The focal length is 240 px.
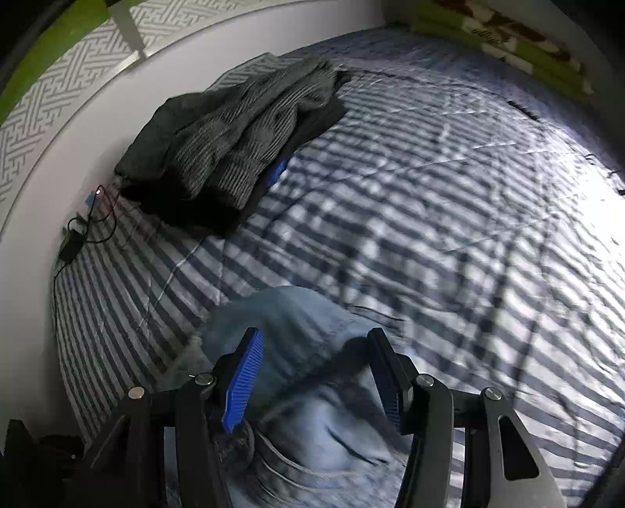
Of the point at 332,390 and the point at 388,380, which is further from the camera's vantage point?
the point at 332,390

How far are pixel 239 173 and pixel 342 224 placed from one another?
0.331 feet

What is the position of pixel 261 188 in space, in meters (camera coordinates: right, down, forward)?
(-0.046, -0.072, 0.201)

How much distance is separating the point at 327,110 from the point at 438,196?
0.510 feet

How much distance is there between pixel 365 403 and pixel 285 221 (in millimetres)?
173

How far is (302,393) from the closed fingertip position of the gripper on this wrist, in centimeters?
3.2

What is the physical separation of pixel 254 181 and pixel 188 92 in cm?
53.6

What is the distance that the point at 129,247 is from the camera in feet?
0.871

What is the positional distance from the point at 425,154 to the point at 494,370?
24.3cm

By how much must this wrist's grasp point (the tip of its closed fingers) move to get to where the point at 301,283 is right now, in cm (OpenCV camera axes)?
(-1.0, -2.6, 6.7)

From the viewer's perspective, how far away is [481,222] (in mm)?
194

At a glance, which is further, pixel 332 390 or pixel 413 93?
pixel 413 93

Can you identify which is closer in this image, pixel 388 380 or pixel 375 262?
pixel 388 380

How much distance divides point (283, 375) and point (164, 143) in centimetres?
27.0

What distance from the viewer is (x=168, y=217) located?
0.810ft

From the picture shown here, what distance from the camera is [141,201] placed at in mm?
225

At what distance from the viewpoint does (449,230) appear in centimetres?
19.7

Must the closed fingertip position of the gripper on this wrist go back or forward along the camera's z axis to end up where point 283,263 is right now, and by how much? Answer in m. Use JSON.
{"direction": "forward", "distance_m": 0.079}

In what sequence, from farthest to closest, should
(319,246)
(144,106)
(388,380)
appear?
1. (144,106)
2. (319,246)
3. (388,380)

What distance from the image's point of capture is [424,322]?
16.4 cm

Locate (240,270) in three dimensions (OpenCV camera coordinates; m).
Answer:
(-0.065, 0.001, 0.212)

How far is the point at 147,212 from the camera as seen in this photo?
279 mm

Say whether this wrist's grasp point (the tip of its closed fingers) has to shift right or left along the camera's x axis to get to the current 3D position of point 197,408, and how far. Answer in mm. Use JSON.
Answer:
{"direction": "left", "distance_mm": 36}

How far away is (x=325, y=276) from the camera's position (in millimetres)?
195

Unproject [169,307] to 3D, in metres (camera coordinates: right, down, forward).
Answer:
(-0.145, 0.037, 0.211)

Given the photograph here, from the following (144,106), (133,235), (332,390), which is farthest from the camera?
(144,106)

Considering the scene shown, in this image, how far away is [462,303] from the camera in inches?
6.40
